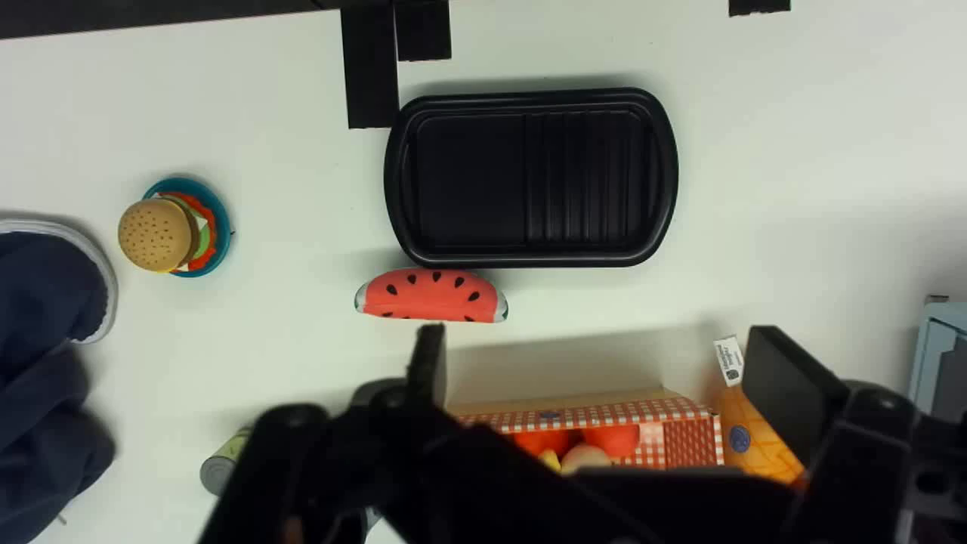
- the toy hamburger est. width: 10cm.
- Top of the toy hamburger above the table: 7cm.
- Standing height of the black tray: 3cm.
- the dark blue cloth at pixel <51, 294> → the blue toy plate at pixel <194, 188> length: 17cm.
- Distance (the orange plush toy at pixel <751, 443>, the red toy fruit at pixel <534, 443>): 18cm.
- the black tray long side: 26cm.
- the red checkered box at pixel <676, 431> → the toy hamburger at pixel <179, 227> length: 49cm.
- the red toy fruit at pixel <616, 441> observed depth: 50cm.
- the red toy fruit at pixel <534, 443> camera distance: 50cm.
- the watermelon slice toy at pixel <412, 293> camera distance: 50cm.
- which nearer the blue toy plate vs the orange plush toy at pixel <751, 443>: The orange plush toy.
